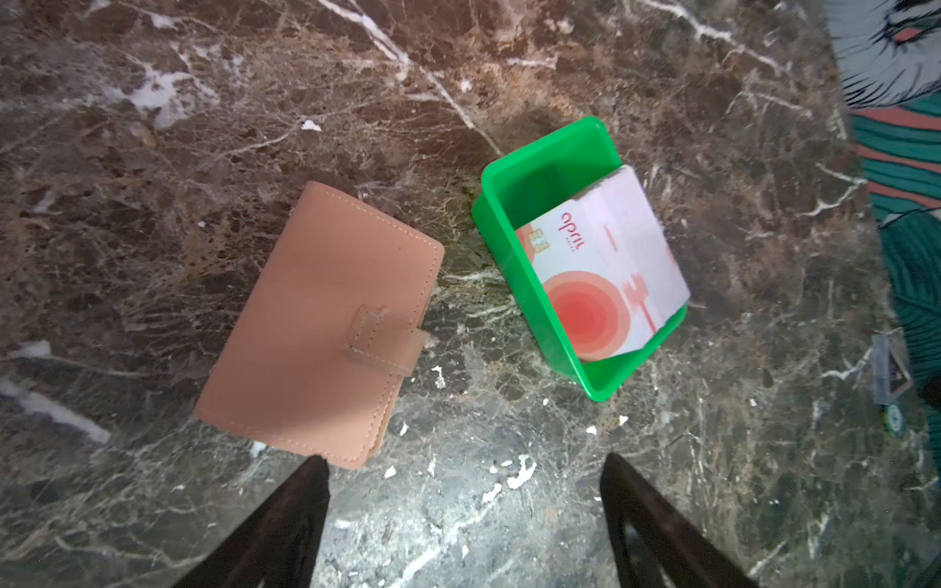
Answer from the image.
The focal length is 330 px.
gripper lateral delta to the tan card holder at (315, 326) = left: 6.3 cm
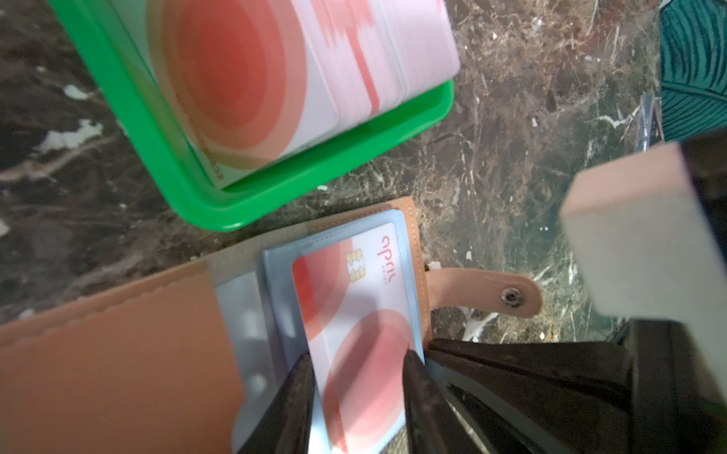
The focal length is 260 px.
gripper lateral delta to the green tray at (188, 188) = left: 3.7 cm
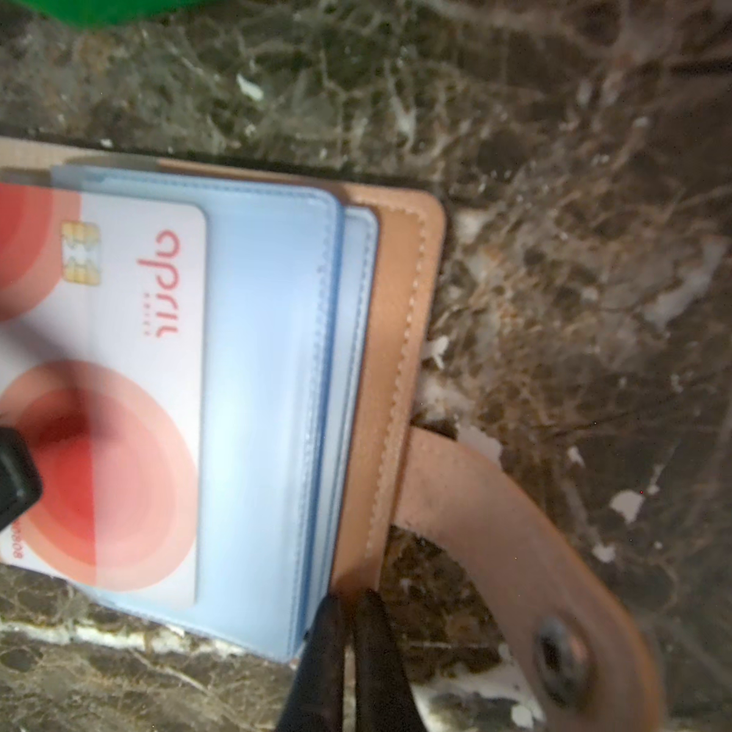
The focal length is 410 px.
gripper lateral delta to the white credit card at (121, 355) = left: 4.6 cm
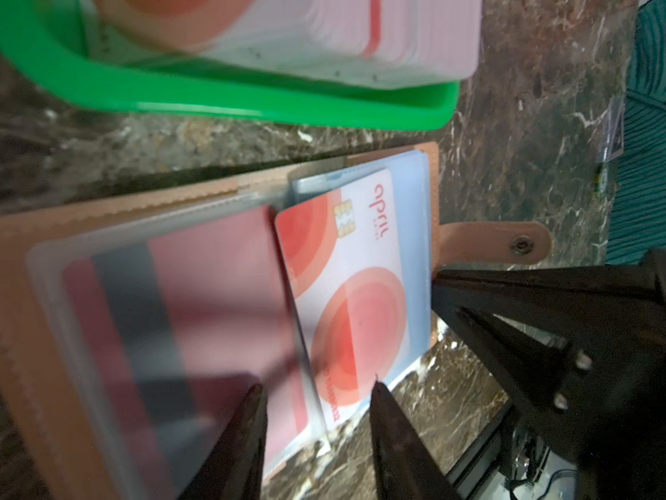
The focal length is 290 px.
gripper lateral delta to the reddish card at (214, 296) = left: 2.9 cm
